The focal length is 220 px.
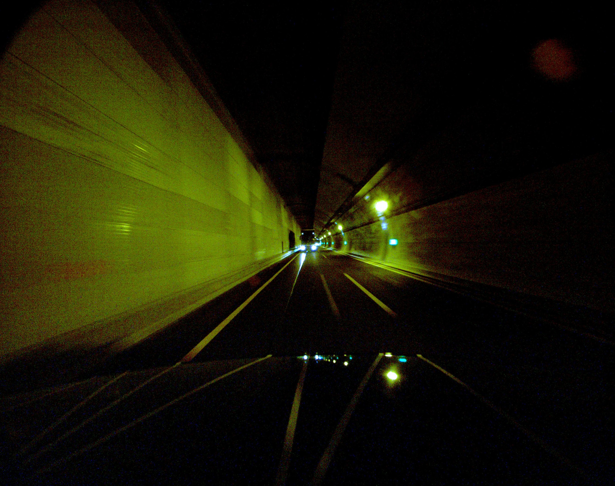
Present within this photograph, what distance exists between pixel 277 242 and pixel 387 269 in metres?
14.8

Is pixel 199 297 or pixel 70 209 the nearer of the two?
pixel 70 209

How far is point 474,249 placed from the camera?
742 cm

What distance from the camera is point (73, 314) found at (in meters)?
3.38

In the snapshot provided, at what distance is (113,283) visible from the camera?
13.5 ft

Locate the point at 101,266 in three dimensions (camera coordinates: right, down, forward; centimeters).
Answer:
(-370, 37, 385)

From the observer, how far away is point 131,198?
15.1ft

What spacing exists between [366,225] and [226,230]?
14.1 metres

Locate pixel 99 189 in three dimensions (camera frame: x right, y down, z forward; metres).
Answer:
(-3.80, -1.03, 3.93)

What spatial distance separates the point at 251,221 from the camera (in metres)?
14.0

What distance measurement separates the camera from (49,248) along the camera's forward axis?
123 inches

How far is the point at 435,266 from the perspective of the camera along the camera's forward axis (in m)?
9.47

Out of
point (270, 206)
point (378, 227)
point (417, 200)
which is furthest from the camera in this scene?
point (270, 206)

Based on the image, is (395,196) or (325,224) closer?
(395,196)

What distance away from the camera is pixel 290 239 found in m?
39.4

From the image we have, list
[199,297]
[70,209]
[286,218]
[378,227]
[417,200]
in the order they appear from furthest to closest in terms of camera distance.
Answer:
[286,218], [378,227], [417,200], [199,297], [70,209]

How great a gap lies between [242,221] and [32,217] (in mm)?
9277

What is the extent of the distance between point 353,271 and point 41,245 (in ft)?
35.8

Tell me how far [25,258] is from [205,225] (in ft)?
16.7

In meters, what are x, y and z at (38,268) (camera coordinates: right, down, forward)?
(-3.72, 0.31, 2.97)

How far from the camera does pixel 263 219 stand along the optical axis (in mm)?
18036

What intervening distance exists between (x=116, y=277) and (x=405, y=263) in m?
12.4

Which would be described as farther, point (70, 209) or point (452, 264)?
point (452, 264)
